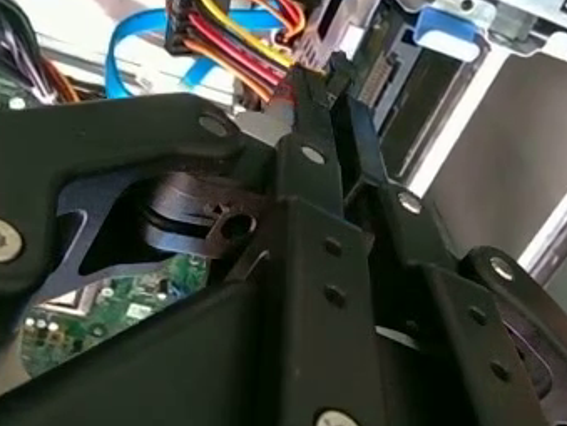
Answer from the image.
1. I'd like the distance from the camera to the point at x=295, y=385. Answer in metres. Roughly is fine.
~0.07 m.
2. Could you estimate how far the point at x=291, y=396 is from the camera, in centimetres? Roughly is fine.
~7 cm.
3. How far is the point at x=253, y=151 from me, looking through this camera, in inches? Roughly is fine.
~5 in.
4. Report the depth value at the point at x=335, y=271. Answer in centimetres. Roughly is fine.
~9 cm.
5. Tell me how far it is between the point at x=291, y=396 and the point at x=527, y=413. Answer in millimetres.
~34 mm.
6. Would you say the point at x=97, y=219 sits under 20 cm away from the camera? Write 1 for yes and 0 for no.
1
